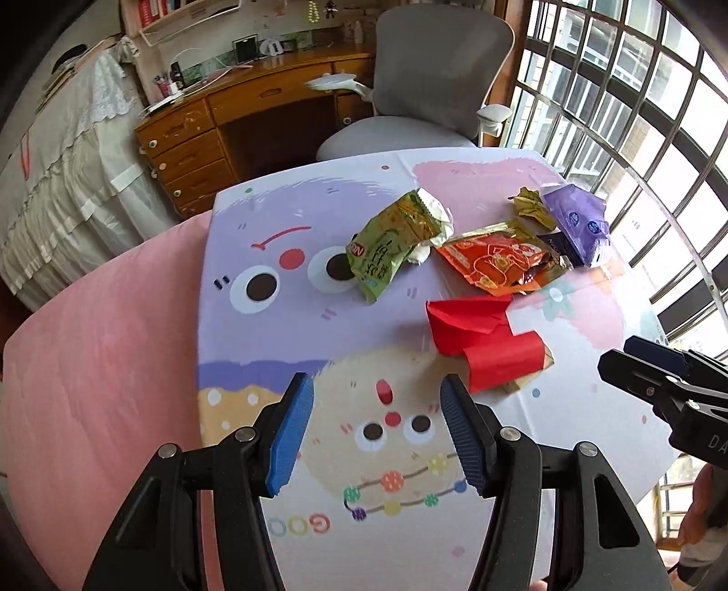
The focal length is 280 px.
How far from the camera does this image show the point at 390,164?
1.347 ft

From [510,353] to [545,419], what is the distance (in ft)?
0.32

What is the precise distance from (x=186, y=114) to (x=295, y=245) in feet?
3.27

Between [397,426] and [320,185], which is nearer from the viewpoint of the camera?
[397,426]

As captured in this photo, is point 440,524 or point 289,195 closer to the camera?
point 440,524

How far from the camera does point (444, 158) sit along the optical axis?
0.42 metres

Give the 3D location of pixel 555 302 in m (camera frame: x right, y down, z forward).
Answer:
(0.228, -0.010, 0.295)

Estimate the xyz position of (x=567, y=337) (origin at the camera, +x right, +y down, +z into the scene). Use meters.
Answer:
(0.232, 0.031, 0.274)

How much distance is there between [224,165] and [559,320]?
1.31 meters

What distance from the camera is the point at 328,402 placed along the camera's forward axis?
25.2 cm

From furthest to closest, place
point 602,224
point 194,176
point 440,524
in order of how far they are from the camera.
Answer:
point 194,176 > point 602,224 > point 440,524

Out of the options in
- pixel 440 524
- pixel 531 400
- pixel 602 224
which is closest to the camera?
pixel 440 524

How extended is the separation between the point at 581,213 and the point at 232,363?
48.0cm

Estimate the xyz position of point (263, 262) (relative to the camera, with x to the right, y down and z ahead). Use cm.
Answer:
(-13.5, -5.9, 32.6)

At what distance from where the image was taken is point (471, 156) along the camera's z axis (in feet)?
1.41

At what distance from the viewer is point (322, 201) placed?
14.60 inches

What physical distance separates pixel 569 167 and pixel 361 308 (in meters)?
0.82

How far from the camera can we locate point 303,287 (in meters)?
0.31

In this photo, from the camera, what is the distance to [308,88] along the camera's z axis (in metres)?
0.80

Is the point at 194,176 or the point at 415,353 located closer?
the point at 415,353

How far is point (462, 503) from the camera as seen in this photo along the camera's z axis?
0.671 feet

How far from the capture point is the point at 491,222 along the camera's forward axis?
0.35 metres
